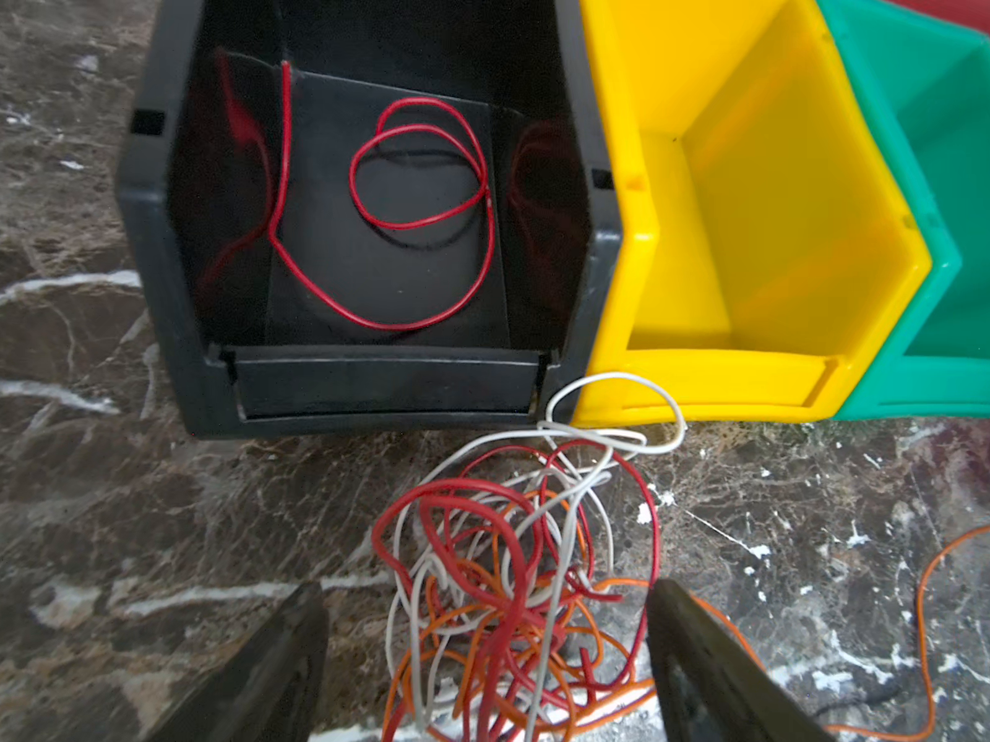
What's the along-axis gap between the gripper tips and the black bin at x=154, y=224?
Roughly 0.032 meters.

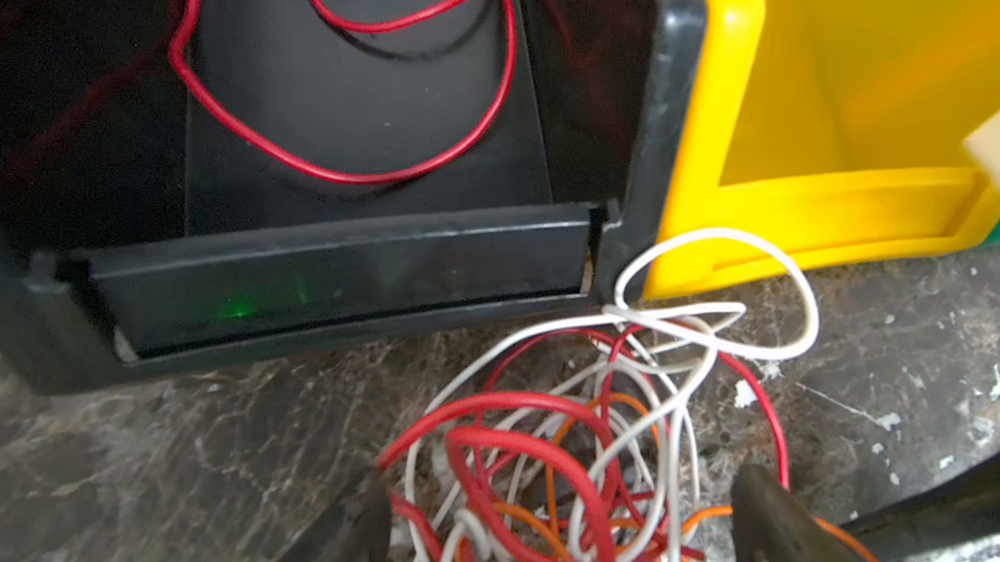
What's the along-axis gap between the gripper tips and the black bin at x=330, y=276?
Roughly 0.016 meters.

